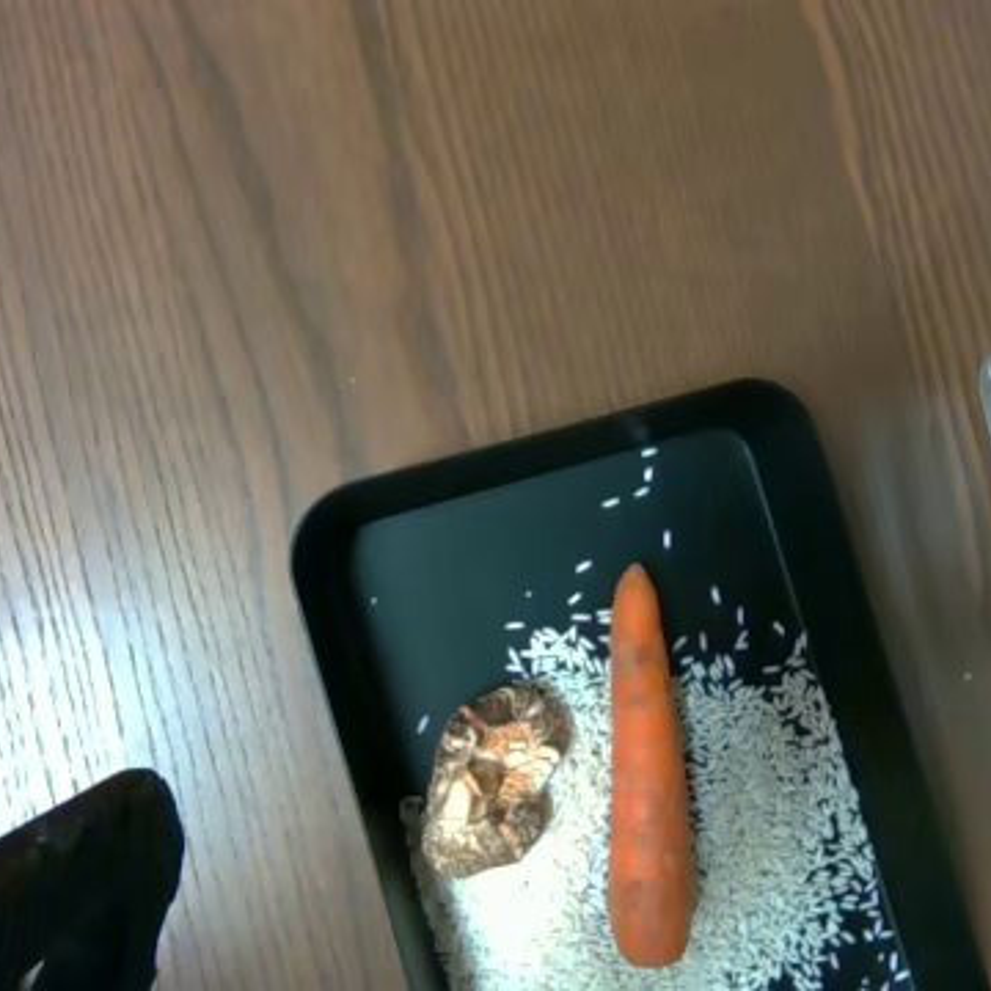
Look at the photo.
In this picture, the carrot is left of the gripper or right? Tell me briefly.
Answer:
Measured against the claw, the carrot lies right.
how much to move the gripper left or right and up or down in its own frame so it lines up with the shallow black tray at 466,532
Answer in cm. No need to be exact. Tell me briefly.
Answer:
Shift 5 cm left and 8 cm down.
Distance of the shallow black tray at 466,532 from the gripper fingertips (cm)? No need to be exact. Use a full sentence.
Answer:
Measured at the fingertips, my distance to the shallow black tray at 466,532 is 24 cm.
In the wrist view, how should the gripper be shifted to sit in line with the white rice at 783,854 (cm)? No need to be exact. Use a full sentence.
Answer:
Depth aside, aligning with the white rice at 783,854 needs a move of 7 cm right and 20 cm down.
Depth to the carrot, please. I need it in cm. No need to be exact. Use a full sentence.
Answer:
In camera coordinates, the carrot has a depth of 31 cm.
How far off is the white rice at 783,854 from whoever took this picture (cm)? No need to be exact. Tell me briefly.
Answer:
The white rice at 783,854 sits 34 cm from the camera.
